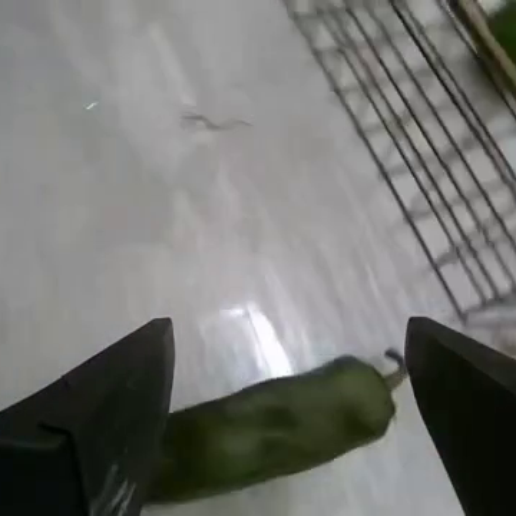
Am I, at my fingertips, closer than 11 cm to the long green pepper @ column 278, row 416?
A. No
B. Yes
B
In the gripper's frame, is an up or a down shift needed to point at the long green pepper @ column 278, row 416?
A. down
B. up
A
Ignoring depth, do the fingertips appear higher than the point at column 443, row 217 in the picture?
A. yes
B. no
B
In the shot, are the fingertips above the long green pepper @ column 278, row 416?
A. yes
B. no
A
